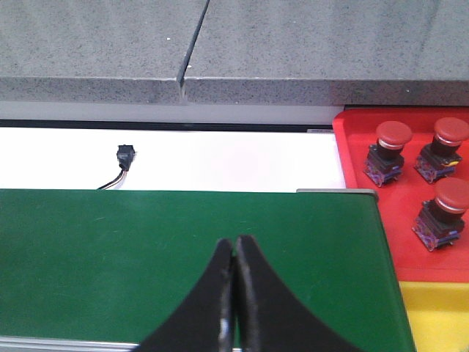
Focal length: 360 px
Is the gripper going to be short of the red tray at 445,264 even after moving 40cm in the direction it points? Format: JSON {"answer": false}
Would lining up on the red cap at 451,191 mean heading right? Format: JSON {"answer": true}
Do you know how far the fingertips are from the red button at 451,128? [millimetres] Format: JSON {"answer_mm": 378}
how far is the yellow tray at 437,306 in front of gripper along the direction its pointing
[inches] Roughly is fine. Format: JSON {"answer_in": 7}
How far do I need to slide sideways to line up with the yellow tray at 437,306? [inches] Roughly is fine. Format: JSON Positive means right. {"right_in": 7}
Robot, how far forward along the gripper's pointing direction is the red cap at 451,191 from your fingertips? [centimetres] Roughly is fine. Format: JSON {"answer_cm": 22}
